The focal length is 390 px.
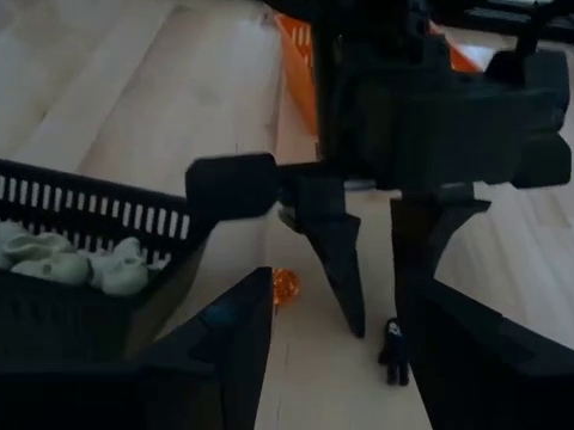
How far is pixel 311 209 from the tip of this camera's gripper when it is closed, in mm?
71

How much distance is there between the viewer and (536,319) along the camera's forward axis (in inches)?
9.21

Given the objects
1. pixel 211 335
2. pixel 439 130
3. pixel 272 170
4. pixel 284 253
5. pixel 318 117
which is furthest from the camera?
pixel 284 253

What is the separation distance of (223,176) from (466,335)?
0.115 meters

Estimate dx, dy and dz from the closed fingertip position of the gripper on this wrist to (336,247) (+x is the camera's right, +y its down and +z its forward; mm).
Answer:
(11, -3, 77)

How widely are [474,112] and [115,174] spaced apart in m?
0.236

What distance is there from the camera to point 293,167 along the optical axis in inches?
7.32

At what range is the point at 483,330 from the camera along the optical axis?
0.223 ft

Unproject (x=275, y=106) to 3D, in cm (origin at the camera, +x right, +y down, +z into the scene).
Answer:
(-1.0, -9.7, 35.1)

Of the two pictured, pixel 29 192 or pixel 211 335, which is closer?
pixel 211 335

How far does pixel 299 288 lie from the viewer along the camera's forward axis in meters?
0.232

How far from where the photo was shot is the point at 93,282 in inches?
7.67

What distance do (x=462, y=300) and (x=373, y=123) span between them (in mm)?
88

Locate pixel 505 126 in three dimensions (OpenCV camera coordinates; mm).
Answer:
(74, -30, 130)

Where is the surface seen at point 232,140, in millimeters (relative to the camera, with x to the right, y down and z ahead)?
(-43, -60, 315)

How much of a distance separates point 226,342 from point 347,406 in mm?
151

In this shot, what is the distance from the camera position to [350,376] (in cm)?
20.1

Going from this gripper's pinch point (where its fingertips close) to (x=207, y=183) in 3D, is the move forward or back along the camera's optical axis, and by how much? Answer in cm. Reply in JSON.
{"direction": "forward", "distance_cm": 5.0}

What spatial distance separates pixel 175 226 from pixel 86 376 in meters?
0.178

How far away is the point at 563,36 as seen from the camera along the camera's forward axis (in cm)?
51.1

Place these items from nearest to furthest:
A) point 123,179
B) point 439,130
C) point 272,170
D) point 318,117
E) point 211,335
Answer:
point 211,335
point 439,130
point 272,170
point 318,117
point 123,179

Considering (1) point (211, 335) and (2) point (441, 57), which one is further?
(2) point (441, 57)

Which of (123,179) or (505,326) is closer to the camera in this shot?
(505,326)

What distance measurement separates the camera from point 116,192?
0.668 feet

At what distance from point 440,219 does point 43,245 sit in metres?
0.196

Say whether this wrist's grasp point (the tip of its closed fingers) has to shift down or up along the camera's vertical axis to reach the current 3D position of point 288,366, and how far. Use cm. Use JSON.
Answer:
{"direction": "down", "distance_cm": 5.9}

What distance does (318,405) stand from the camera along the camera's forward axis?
0.623 feet
